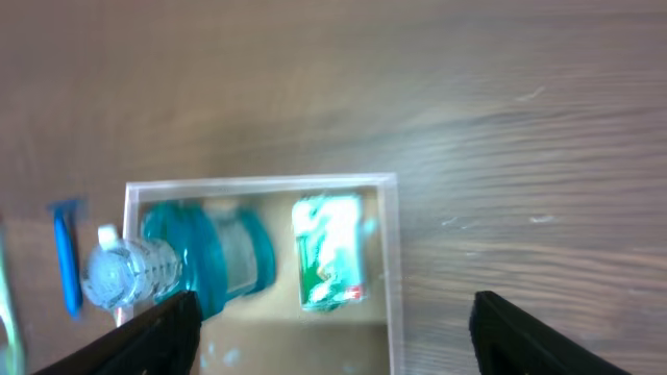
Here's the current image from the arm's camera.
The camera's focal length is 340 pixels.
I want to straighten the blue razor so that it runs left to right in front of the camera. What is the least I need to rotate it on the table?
approx. 68°

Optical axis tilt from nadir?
approx. 11°

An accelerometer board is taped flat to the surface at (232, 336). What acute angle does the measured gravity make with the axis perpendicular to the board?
approx. 0°

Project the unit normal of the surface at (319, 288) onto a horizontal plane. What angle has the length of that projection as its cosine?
approx. 86°

